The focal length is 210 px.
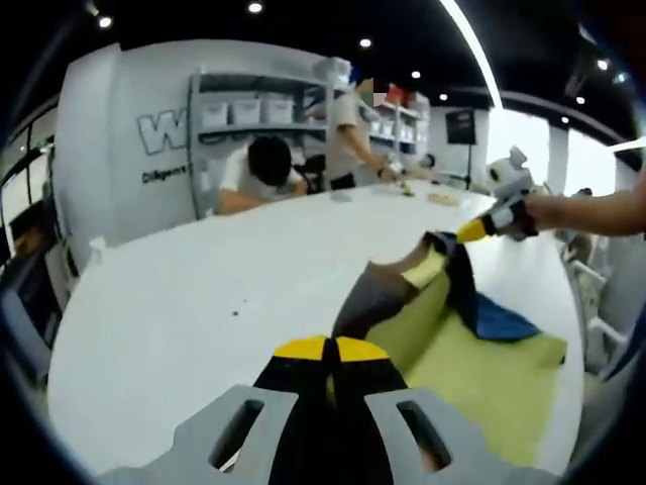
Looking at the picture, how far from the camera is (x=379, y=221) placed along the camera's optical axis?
0.752 metres

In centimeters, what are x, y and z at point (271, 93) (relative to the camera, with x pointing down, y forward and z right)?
(-189.4, 215.6, -72.8)

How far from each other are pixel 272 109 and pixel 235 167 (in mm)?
1370

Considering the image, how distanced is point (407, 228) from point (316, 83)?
7.770 ft

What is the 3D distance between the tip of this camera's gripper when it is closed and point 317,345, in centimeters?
2.6

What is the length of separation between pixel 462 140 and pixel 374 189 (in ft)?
4.116

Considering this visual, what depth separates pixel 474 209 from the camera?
1.041 meters

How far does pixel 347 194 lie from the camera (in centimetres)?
114.1

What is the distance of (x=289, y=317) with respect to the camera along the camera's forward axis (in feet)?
1.062

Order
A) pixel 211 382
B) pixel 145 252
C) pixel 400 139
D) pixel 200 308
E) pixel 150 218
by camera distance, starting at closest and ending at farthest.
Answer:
pixel 211 382 < pixel 200 308 < pixel 145 252 < pixel 150 218 < pixel 400 139

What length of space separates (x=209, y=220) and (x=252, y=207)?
0.210 m

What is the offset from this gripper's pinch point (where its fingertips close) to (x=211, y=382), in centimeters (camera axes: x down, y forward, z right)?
(12.4, 7.5, -14.5)

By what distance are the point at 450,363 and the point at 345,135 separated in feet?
4.515

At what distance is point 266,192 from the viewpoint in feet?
3.495

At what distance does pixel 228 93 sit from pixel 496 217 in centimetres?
268.3

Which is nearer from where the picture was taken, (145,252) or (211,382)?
(211,382)

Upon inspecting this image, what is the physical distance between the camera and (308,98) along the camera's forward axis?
2481mm

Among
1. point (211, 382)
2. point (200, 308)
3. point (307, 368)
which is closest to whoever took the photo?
point (307, 368)

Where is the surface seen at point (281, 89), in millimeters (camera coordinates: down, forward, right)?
(-1907, 2111, -589)

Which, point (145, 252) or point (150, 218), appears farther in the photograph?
point (150, 218)

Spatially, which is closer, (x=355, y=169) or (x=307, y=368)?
(x=307, y=368)

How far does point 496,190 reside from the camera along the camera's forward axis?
0.856 ft

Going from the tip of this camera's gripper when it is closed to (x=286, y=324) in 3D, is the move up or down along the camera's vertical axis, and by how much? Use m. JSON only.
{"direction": "down", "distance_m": 0.074}

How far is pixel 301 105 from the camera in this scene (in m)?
2.493

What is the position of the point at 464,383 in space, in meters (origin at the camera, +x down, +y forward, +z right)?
(0.178, 0.189, 0.173)

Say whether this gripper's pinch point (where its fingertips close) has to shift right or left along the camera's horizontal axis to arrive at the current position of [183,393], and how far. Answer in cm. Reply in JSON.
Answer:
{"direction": "left", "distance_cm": 17.9}

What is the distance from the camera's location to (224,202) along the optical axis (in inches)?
32.69
